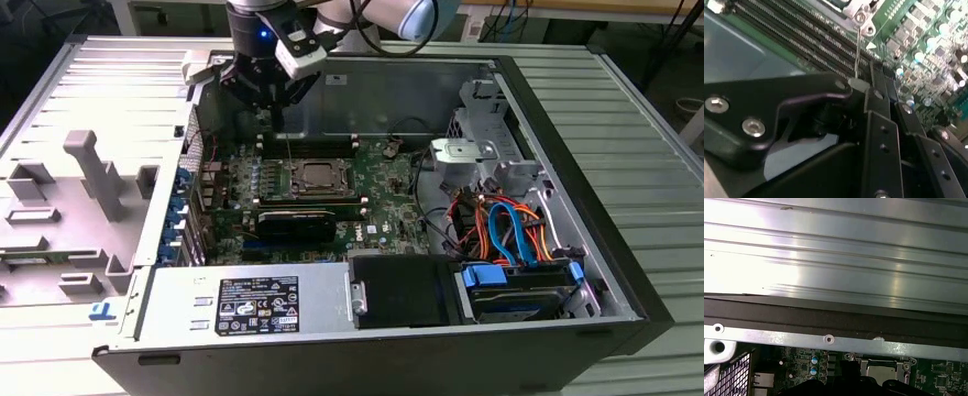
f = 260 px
(1) distance from camera to the spot at (964, 9), in millimeters?
Solution: Around 190 millimetres.
(2) distance from camera to the spot at (914, 145), in millimeters?
Solution: Around 98 millimetres.
(3) distance from camera to the spot at (916, 158), in millimeters?
Solution: Around 93 millimetres.
(4) distance from camera to the spot at (831, 24), in millimeters?
Solution: Around 208 millimetres.
